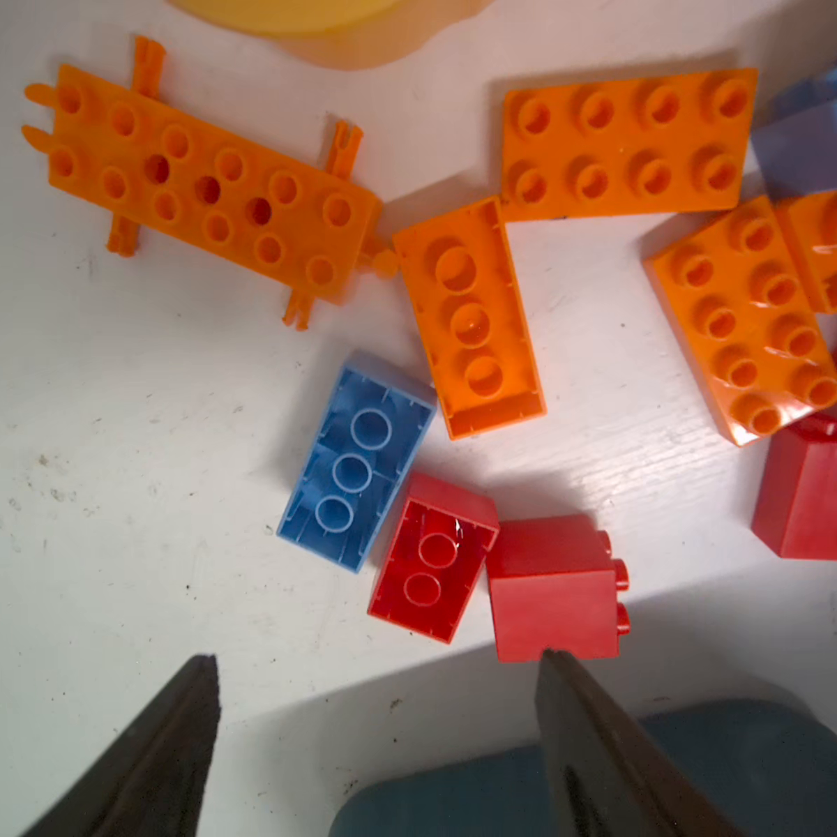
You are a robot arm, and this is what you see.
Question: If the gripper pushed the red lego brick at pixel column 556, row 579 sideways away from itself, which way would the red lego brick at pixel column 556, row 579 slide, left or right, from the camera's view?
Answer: Right

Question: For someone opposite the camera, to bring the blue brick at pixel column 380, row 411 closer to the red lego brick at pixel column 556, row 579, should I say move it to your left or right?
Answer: Left

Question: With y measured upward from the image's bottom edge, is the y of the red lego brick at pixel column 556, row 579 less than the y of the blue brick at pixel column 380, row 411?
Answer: Yes

